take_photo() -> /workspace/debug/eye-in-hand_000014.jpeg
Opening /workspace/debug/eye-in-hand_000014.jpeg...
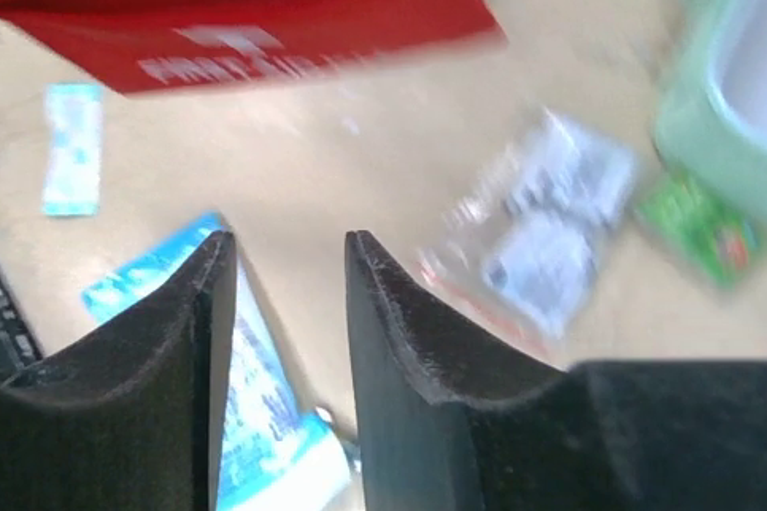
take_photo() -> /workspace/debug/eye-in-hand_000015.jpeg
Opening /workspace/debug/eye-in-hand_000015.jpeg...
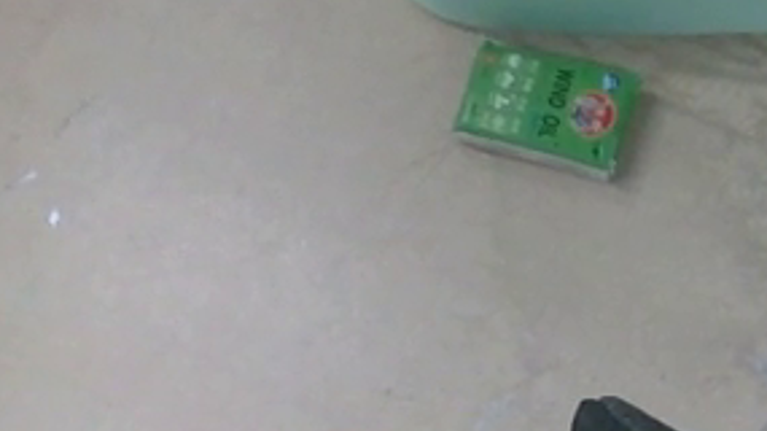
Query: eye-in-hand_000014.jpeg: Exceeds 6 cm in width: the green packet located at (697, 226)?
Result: no
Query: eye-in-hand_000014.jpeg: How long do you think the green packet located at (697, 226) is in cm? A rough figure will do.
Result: My estimate is 6 cm.
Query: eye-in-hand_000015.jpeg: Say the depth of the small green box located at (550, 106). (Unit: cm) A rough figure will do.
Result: Roughly 40 cm.
